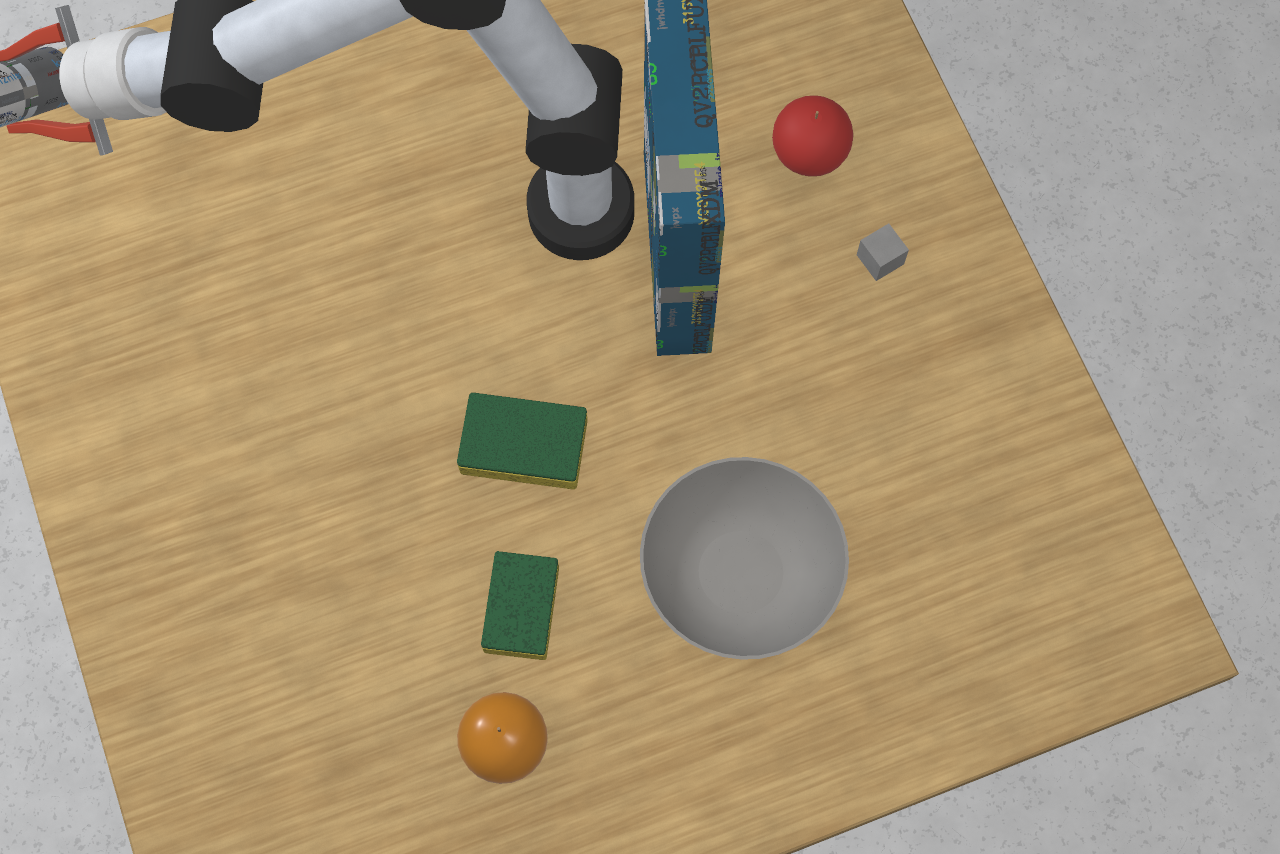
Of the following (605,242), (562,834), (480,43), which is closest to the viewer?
(480,43)

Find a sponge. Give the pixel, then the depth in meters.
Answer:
(522, 440), 1.588 meters

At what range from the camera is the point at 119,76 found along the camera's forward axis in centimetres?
142.0

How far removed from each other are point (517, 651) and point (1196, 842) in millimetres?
1093

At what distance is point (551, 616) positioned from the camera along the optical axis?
1.553 metres

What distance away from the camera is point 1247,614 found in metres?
2.306

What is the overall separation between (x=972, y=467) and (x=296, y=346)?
2.058 ft

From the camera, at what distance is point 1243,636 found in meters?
2.297

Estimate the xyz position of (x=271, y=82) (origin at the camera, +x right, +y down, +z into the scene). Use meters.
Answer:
(-0.359, -0.335, 1.742)

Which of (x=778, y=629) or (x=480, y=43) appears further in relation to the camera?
(x=778, y=629)

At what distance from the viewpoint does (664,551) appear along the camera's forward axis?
156.1 cm

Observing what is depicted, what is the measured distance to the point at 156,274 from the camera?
1.674 meters

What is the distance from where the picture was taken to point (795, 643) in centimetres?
150.2

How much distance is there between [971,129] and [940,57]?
122mm

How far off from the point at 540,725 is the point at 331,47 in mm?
570

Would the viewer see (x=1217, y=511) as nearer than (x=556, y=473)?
No

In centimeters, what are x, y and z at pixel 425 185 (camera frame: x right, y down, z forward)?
(-20.4, -23.0, 170.5)

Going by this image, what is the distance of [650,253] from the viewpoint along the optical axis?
5.491 ft
